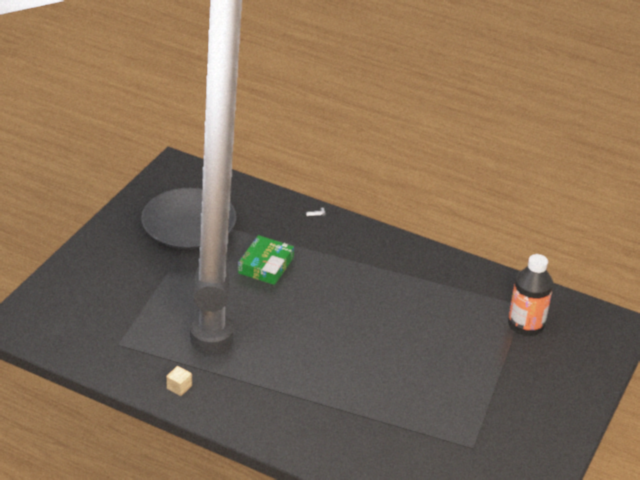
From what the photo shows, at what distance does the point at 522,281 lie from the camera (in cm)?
226.3

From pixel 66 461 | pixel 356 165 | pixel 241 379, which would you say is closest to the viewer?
pixel 241 379

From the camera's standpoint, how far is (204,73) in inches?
180.09

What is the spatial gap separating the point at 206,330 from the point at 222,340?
31mm

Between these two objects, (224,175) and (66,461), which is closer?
(224,175)

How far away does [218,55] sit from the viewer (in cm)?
189.7

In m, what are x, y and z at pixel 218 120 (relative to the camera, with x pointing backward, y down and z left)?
(-1.966, -0.173, 0.147)

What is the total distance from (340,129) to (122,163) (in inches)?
27.88

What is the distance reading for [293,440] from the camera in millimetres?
2115

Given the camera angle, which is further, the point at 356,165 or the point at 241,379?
the point at 356,165

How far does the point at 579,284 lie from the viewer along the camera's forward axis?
150.59 inches

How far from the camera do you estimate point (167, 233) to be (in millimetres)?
2480

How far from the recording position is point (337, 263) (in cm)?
244.3

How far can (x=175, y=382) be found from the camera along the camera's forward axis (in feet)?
7.107

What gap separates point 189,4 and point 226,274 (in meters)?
2.883

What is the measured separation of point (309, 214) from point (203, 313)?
40.7cm

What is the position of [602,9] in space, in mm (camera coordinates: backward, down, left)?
(-5024, -852, -1045)
